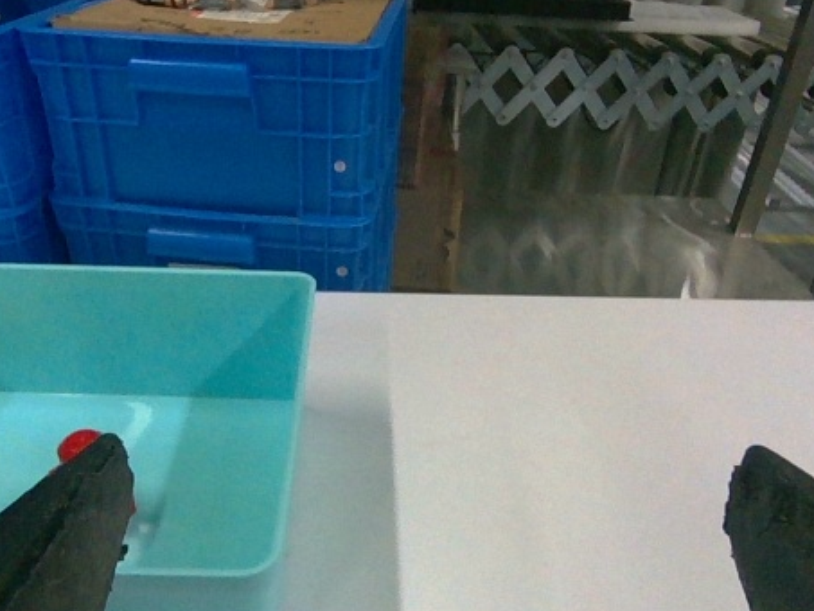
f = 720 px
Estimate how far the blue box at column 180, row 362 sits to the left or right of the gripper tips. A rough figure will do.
Left by 5 inches
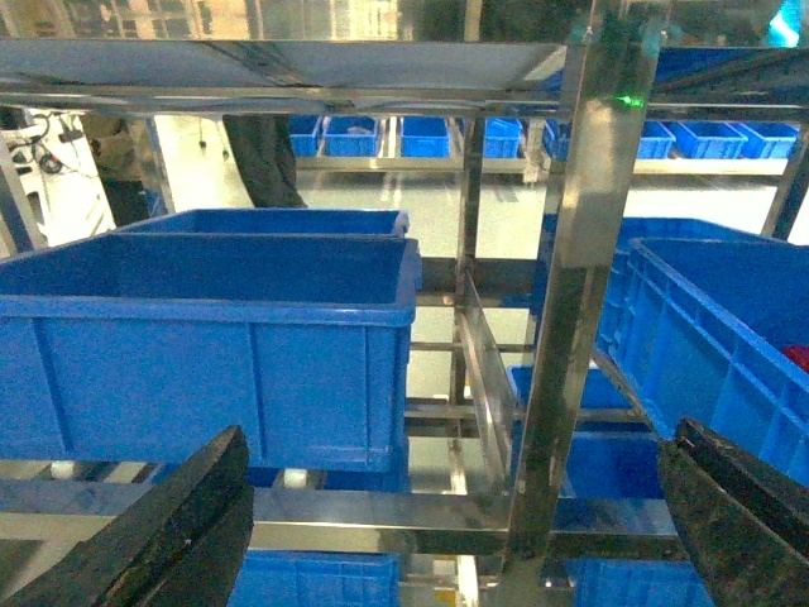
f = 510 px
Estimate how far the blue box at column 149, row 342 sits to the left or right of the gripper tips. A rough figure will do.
Left by 9 inches
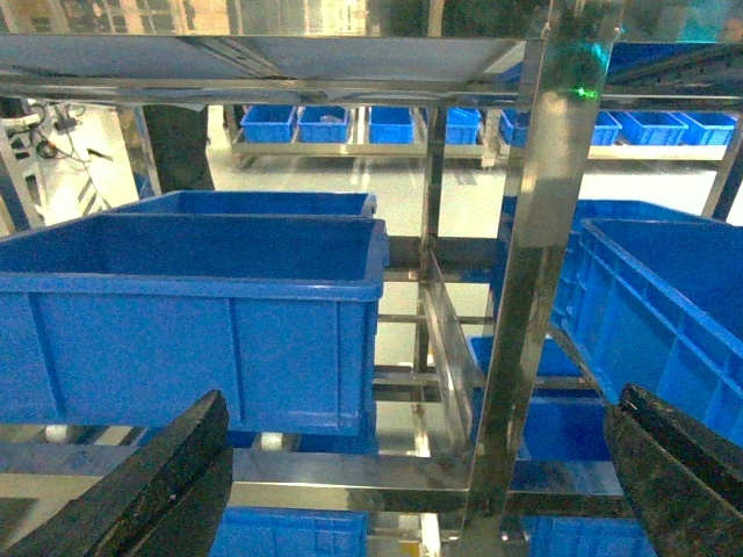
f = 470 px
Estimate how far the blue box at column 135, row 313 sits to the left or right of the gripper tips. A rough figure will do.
Left by 9 inches
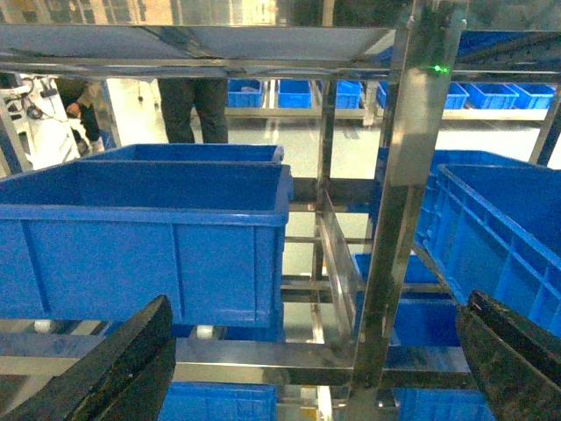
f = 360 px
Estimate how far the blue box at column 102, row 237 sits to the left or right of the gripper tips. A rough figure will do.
Left by 9 inches
